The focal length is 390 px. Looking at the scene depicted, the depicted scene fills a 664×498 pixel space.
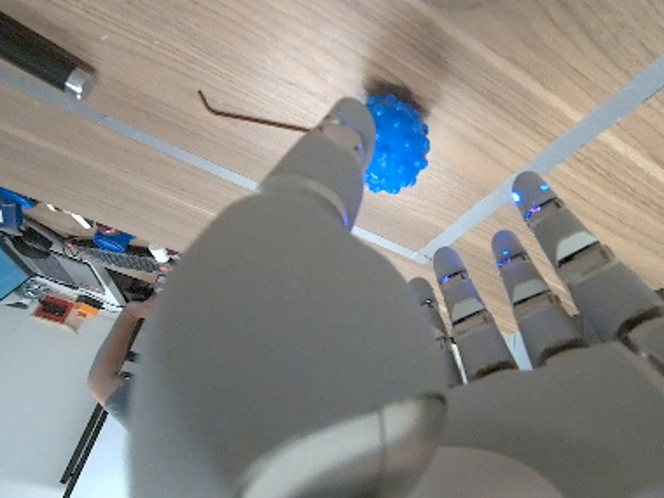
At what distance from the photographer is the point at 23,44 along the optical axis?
0.32 metres

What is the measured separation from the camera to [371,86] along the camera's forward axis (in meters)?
0.26

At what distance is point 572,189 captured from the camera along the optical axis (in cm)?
26.8

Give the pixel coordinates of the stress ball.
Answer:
(397, 138)

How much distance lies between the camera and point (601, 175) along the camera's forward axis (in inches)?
9.76

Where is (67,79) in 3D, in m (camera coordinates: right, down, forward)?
(-0.192, -0.115, 0.335)

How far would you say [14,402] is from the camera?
1.95m

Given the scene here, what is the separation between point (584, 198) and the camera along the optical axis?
271mm

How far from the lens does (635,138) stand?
0.22 meters

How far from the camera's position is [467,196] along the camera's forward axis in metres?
0.32

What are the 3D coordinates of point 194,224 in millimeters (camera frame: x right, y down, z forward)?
(-169, -27, 538)
